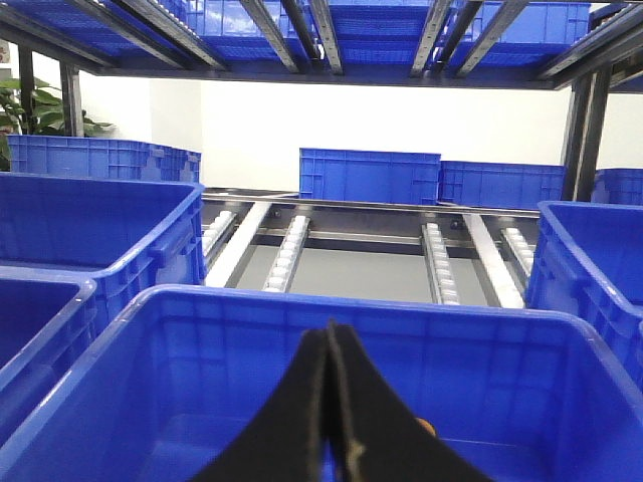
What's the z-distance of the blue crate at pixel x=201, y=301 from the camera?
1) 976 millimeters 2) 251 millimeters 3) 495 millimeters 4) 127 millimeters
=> 3)
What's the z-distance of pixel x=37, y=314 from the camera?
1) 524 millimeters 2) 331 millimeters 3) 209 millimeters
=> 1)
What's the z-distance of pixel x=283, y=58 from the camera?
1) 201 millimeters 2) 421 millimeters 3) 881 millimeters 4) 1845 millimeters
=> 4)
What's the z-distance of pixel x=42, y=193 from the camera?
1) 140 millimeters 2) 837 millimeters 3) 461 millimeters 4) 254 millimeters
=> 2)
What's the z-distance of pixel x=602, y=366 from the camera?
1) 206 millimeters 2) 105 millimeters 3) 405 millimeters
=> 3)
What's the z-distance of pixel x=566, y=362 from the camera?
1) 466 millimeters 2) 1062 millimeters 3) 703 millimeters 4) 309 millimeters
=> 1)
